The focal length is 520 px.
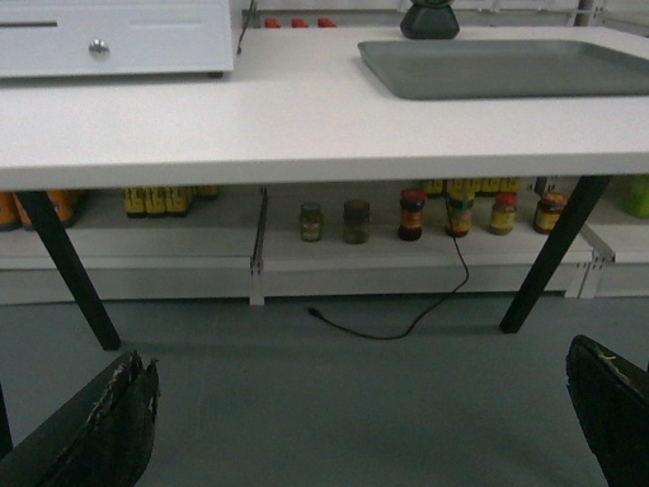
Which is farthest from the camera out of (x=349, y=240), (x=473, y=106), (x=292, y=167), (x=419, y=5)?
(x=349, y=240)

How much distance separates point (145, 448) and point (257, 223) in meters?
1.421

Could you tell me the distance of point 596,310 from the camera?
1463mm

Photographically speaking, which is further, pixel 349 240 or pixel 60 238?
pixel 349 240

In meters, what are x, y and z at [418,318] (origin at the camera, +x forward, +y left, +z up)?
(1.413, -0.255, -0.205)

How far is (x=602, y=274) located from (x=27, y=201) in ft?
4.729

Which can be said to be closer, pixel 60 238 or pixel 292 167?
pixel 292 167

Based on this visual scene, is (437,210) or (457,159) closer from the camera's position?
(457,159)

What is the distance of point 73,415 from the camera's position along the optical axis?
3.07 inches

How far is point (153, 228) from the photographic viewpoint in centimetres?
146.9

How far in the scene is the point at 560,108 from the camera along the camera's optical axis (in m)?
0.554

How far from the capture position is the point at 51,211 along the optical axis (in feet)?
3.049

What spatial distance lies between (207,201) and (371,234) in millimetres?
544

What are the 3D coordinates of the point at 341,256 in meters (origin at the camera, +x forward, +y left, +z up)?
(1.371, -0.041, -0.033)

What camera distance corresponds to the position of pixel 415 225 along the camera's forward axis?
1.412 meters

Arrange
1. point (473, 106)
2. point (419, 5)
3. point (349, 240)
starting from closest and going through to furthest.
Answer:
point (473, 106) → point (419, 5) → point (349, 240)

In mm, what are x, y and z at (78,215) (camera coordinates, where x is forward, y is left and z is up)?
(1520, 746, 85)

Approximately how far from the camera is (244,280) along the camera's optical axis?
1390mm

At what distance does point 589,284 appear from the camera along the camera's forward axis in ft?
4.878

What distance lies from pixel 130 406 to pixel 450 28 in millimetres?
937

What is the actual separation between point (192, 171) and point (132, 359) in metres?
0.331

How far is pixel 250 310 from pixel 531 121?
1.049 metres

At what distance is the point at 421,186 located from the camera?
1649 millimetres
